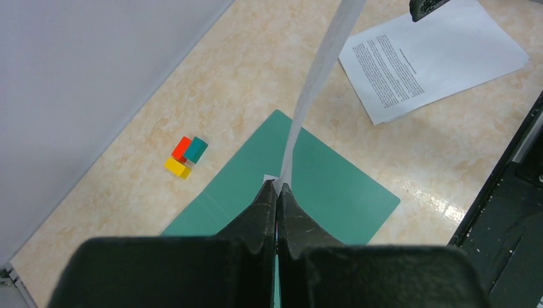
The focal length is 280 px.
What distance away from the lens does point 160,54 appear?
67.4cm

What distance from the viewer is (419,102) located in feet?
1.759

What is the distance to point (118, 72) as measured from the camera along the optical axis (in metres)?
0.615

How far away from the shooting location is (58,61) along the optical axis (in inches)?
20.36

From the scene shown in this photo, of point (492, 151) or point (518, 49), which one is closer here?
point (492, 151)

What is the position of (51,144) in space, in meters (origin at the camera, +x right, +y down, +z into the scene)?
(-0.480, -0.020, 0.584)

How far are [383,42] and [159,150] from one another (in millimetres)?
552

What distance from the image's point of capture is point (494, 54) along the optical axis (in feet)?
1.748

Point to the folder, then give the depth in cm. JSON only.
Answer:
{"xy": [339, 187], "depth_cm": 51.9}

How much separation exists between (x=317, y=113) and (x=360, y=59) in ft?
0.499

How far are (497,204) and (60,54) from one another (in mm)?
817

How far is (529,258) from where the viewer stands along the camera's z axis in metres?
0.412

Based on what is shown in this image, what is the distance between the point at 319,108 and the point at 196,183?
0.306 m

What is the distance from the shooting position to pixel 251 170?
570 millimetres

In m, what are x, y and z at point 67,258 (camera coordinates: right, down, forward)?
(-0.456, 0.229, 0.598)

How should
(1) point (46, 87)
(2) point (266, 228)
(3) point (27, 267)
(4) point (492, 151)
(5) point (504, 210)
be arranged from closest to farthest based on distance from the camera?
(2) point (266, 228)
(5) point (504, 210)
(4) point (492, 151)
(1) point (46, 87)
(3) point (27, 267)

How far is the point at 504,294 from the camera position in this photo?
1.330 ft

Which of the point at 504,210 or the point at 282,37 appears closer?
the point at 504,210
